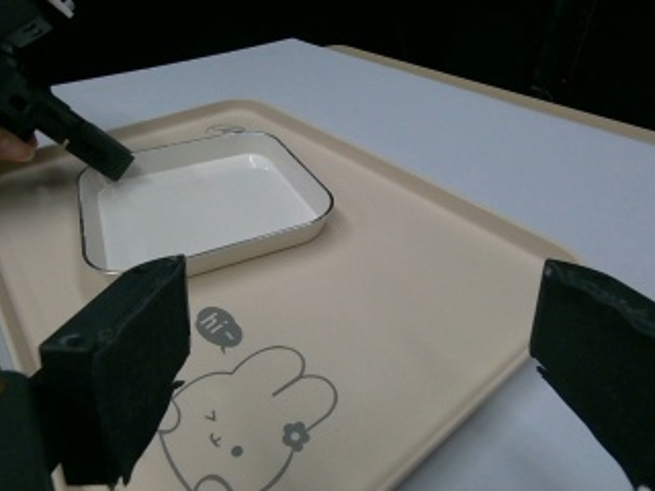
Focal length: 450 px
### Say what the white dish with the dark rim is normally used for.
It is normally used for holding or serving food or small items.

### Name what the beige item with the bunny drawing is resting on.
A white table surface

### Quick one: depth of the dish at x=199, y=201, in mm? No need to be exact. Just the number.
318

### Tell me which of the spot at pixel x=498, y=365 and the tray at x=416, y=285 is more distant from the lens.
tray at x=416, y=285

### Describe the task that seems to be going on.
A pair of grippers seems to be handling a shallow white dish on a beige tray.

